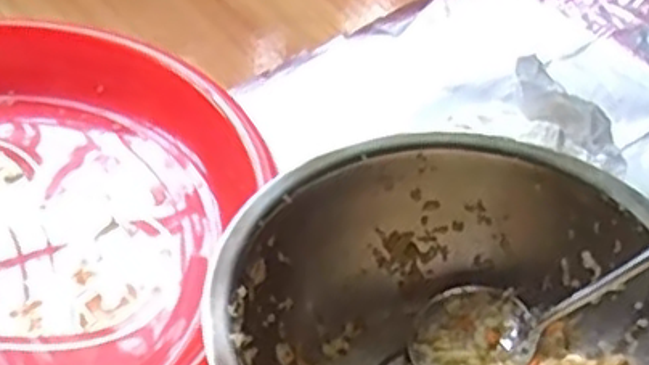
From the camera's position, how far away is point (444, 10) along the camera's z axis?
59.5 cm

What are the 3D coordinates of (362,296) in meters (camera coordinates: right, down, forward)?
(0.017, 0.052, 0.408)

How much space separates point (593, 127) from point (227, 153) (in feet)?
0.61

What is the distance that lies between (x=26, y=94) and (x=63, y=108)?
2.6cm

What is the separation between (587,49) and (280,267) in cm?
28.8

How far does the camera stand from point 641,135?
51.3 cm

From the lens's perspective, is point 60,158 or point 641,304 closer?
point 641,304

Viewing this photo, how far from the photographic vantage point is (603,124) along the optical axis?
45.6 cm

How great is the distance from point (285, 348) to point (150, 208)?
11.6 centimetres

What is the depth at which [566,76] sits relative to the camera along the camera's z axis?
0.55m

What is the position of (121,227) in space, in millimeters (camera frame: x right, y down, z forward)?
(-98, 22, 443)

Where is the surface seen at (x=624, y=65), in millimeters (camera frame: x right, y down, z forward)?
(185, -72, 557)

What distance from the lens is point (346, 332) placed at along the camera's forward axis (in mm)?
400

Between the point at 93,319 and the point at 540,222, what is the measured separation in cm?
20.1

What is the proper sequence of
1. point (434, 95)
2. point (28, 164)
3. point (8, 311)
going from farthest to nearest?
point (434, 95), point (28, 164), point (8, 311)

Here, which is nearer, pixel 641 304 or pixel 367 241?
pixel 641 304

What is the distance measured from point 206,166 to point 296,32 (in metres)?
0.15

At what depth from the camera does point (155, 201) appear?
45.3 cm

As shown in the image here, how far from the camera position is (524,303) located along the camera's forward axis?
15.57 inches

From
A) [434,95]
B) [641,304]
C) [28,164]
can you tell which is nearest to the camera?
[641,304]

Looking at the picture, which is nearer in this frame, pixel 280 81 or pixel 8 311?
pixel 8 311

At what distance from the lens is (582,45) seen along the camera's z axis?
1.857ft

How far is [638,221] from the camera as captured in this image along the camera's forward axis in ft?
1.18
